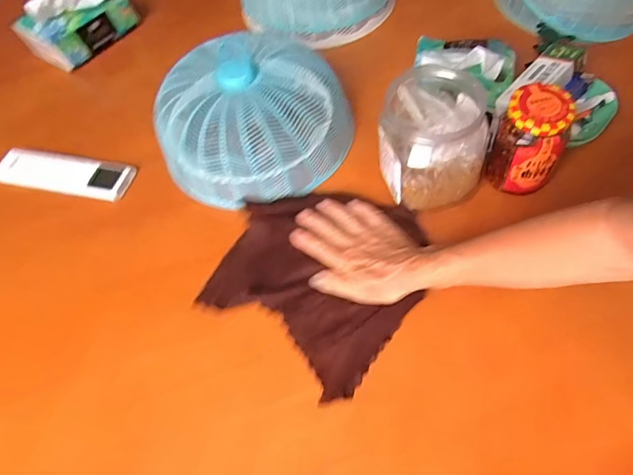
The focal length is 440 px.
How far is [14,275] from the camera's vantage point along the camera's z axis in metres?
0.554

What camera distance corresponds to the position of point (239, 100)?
50.9cm

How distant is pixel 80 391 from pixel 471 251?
406 millimetres

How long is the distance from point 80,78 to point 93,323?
1.366 ft

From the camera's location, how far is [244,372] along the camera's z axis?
462mm

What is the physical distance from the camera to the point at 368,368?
44.0 cm

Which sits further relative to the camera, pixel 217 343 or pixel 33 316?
pixel 33 316

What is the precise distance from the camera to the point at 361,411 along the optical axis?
16.60 inches

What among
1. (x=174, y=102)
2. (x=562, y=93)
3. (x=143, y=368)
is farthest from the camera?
(x=174, y=102)

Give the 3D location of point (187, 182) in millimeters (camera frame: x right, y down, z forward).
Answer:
(-150, -68, 565)

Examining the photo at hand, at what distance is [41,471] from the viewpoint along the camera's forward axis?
1.492 ft

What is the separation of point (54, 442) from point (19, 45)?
0.611 meters

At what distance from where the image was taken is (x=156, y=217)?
55.6 cm

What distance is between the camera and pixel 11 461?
462 millimetres

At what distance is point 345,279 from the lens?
1.519ft

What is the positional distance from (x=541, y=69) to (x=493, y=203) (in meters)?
0.182

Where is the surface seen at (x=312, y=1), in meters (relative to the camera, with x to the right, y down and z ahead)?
(-0.003, -0.337, 0.632)

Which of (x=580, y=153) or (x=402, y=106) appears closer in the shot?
(x=402, y=106)

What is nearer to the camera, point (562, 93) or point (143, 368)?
point (562, 93)

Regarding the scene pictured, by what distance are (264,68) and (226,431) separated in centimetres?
38.2

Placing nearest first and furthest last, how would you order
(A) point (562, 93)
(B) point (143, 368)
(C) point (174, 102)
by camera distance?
(A) point (562, 93)
(B) point (143, 368)
(C) point (174, 102)

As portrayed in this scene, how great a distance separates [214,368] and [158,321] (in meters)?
0.082

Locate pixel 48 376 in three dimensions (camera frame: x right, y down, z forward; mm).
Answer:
(-262, 139, 497)
